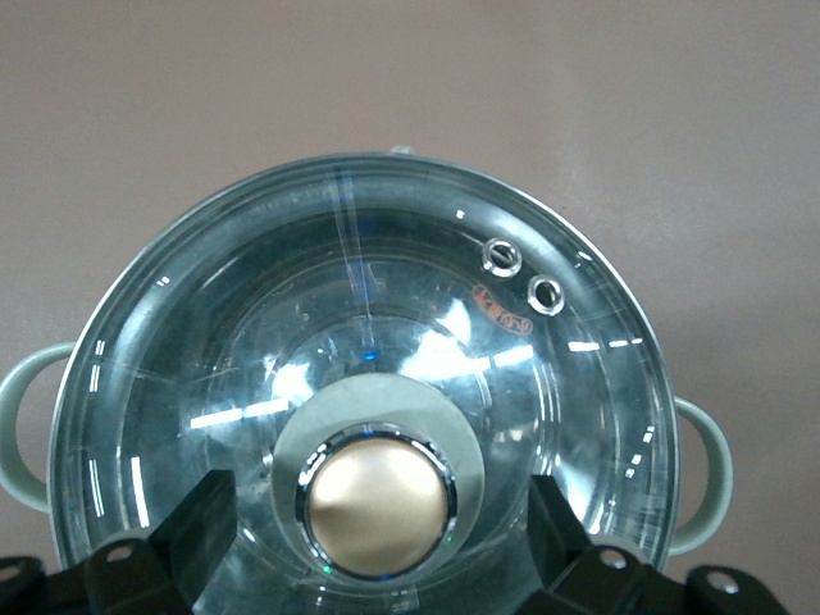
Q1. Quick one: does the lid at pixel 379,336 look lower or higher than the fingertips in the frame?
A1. Higher

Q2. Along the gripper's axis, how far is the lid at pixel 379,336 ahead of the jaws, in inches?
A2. About 1.5 in

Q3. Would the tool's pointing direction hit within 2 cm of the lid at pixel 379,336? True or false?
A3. False

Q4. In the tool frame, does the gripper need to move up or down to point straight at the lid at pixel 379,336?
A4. Up

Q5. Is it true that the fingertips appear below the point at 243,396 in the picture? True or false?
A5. True

